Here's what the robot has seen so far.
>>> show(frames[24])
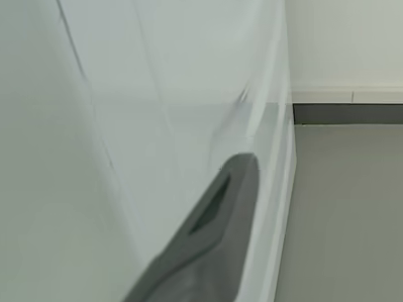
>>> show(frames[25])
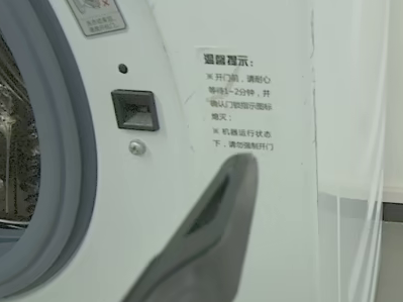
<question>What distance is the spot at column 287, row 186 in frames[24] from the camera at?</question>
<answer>70.7cm</answer>
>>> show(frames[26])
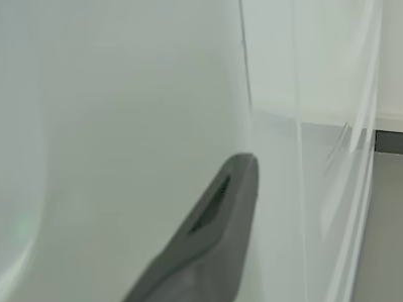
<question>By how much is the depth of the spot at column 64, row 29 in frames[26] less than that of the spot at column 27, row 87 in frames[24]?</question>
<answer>2.7cm</answer>
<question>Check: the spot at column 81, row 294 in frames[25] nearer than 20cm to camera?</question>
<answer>nope</answer>
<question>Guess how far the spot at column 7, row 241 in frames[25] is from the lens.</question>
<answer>47.4cm</answer>
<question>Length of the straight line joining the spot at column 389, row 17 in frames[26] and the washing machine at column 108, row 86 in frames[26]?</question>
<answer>64.3cm</answer>
